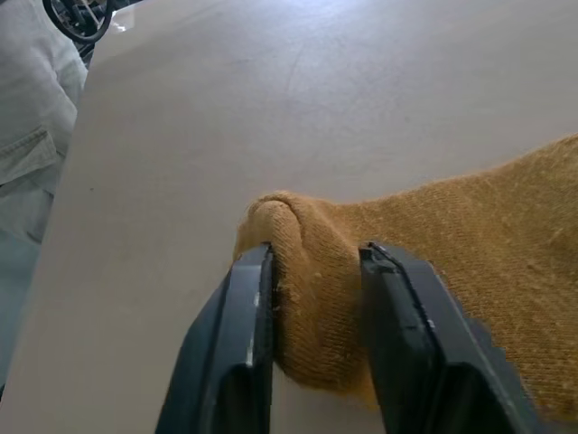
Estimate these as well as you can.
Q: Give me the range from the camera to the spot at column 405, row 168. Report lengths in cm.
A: 14.8 cm.
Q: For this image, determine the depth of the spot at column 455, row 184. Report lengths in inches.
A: Depth: 4.7 in.
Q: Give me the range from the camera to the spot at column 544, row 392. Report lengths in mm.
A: I'd say 75 mm.
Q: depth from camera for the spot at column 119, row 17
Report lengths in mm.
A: 427 mm or so.
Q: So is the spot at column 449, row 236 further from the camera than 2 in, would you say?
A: Yes.
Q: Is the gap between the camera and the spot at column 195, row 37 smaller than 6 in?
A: No.
